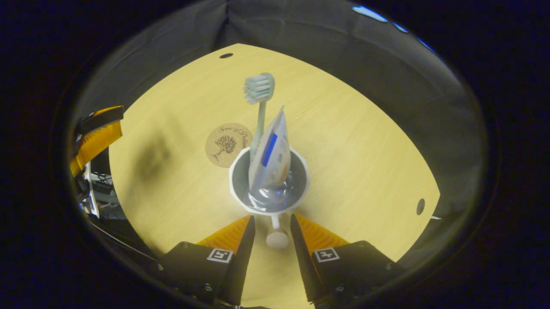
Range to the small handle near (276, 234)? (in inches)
About 4.1 inches.
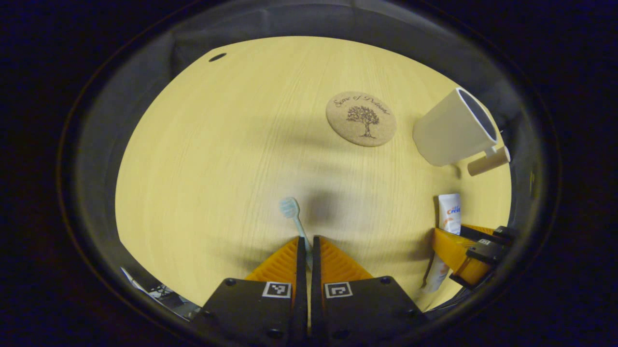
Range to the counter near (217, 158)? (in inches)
About 6.4 inches.
